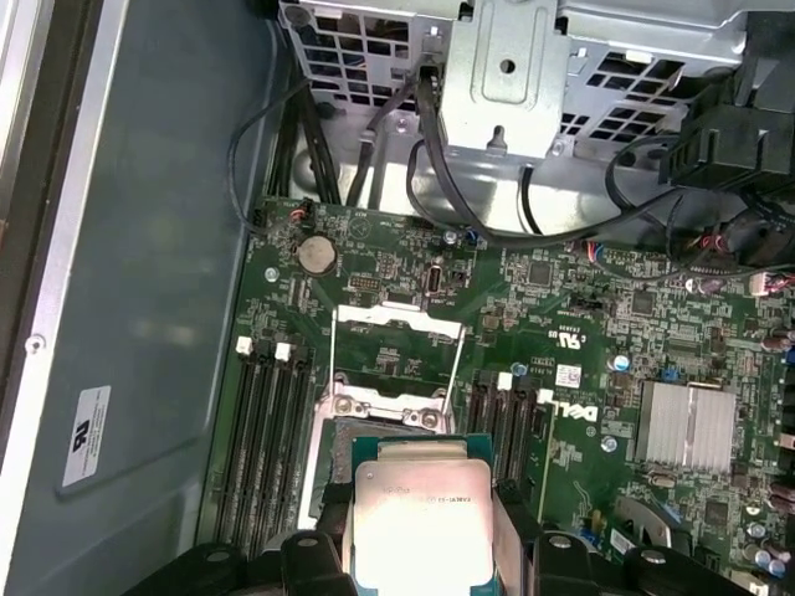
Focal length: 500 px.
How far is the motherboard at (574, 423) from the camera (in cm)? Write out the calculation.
Actual size ≈ 30.2 cm
Edges: (224, 369), (779, 455)
Size in pixels = √((779 - 224)² + (455 - 369)²) = 562 px
Depth = focal length × actual size / size in pixels = 500 × 30.2 / 562 = 26.9 cm
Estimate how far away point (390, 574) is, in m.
0.15
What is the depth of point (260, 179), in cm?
28.1
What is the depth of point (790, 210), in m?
0.24
